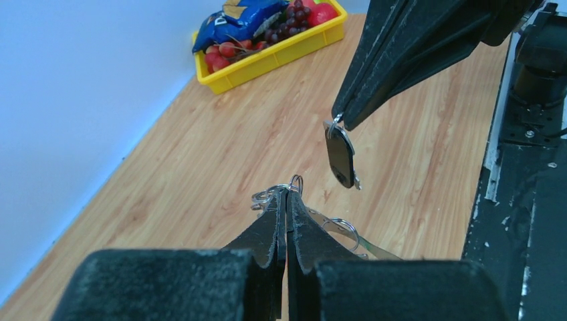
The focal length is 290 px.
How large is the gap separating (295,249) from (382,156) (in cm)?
43.7

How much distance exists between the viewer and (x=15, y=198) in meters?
0.555

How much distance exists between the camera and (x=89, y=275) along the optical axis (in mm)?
33

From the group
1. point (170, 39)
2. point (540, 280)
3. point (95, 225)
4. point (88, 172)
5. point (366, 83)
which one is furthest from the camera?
point (170, 39)

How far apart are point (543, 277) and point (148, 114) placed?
820 millimetres

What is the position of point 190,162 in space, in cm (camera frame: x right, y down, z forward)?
(-21.0, -0.1, 61.5)

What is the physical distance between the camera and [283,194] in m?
0.135

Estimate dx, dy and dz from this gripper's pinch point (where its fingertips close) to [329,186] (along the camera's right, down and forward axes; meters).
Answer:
(0.070, 0.021, 0.334)

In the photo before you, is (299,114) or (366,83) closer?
(366,83)

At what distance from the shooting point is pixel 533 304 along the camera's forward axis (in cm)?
31.9

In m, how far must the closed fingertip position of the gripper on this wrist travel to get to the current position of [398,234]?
0.314

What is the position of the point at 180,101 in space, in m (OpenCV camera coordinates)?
(-0.283, -0.160, 0.753)

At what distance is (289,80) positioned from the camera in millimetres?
669

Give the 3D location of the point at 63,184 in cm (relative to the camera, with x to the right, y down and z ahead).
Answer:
(-48.6, 4.7, 61.8)

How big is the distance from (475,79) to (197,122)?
1.897 feet

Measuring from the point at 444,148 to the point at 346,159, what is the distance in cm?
37.1

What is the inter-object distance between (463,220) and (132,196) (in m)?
0.610

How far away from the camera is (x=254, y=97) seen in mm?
672

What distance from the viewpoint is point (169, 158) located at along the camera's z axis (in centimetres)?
64.3

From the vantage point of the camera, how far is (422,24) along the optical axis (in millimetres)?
110

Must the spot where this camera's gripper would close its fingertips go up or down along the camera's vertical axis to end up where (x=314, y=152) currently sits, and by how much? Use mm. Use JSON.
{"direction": "up", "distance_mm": 36}

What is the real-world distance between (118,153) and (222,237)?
0.399 metres

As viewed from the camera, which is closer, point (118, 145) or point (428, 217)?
point (428, 217)

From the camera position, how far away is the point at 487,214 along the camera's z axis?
387mm

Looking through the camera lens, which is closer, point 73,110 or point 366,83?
point 366,83

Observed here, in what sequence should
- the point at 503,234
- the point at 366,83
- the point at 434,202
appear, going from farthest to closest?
the point at 434,202 → the point at 503,234 → the point at 366,83

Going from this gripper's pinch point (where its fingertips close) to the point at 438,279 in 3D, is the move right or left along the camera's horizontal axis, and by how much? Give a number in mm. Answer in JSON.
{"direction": "right", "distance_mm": 18}
